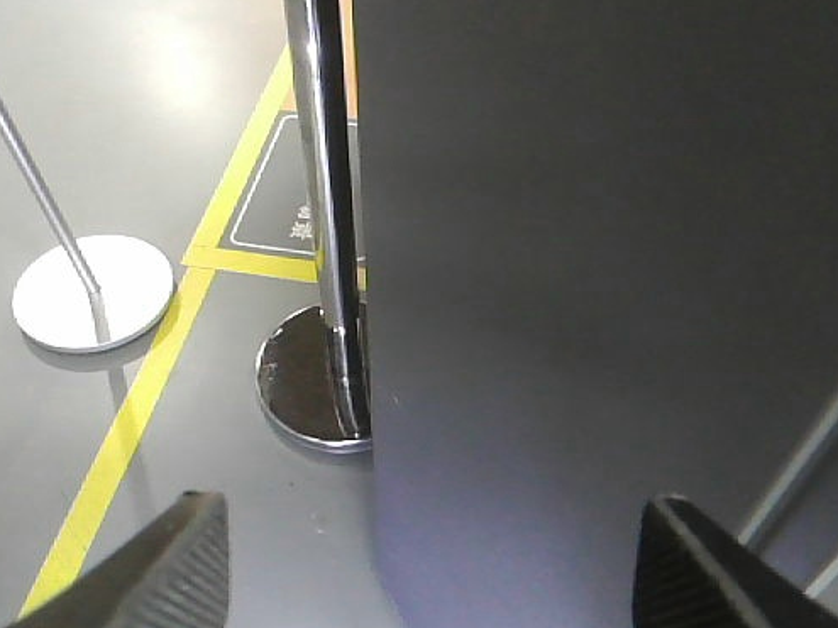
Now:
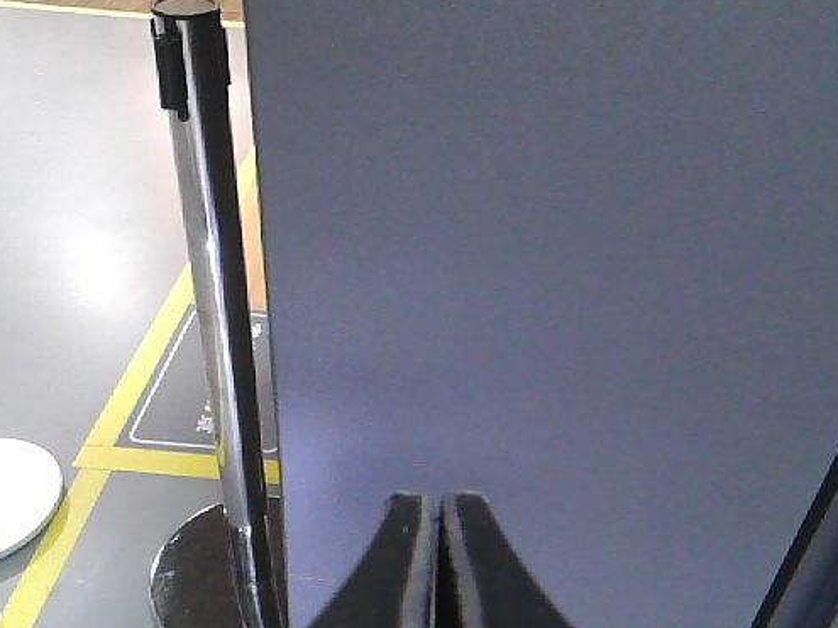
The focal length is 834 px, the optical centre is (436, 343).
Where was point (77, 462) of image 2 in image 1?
[184, 261]
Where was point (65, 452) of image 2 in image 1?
[173, 251]
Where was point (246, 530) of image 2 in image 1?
[340, 330]
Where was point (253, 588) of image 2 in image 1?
[345, 381]
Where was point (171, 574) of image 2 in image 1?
[274, 366]
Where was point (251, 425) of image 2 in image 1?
[346, 233]
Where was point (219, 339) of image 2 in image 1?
[318, 148]
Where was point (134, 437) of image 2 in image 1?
[235, 240]
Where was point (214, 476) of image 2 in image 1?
[310, 280]
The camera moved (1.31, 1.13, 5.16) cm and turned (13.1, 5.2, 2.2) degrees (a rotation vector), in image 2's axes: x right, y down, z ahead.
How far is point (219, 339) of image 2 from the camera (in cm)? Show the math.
Same point in image 1: (318, 148)
Lens distortion: small
With the camera's turn undone = (318, 148) rotated by (-13.1, -5.2, -2.2) degrees = (240, 347)
Parallax in x = 240 - 219 = 21 px
Pixels from centre = 240 - 436 = -196 px
Depth = (focal length × move right - pixels from centre × move ahead) / parallax = (834 × 1.31 - (-196) × 5.16) / 21 = (1092.54 - (-1011.36)) / 21 = 2103.9 / 21 = 100.2 cm
